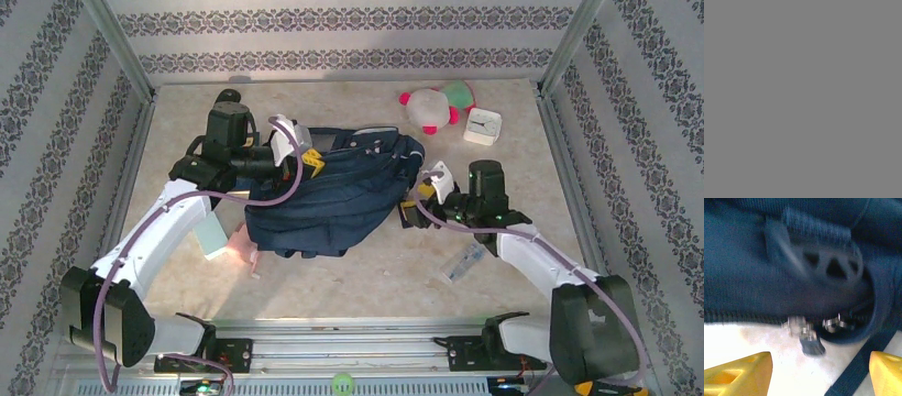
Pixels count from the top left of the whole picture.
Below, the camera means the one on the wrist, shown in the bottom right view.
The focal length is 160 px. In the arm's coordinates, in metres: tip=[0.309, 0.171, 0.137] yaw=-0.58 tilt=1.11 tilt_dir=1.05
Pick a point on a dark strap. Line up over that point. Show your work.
Dark strap: pixel (861, 371)
Spot straight below the gripper: (833, 392)
Error right in the image ≈ 0.036 m
Error up in the image ≈ 0.021 m
Image right, in the arm's axes = (cos(yaw), sin(yaw)) = (cos(-0.58), sin(-0.58)) = (0.836, -0.548)
Image up, in the arm's axes = (-sin(yaw), cos(yaw)) = (0.548, 0.836)
Move = error right × image right + error up × image up = 0.036 × (0.836, -0.548) + 0.021 × (0.548, 0.836) = (0.042, -0.002) m
Target = tip + move = (0.309, 0.171) + (0.042, -0.002) = (0.351, 0.169) m
Distance to move = √(0.042² + (-0.002)²) = 0.042 m
Lined up before moving (within 0.02 m)? 0.042 ≥ 0.02, so no
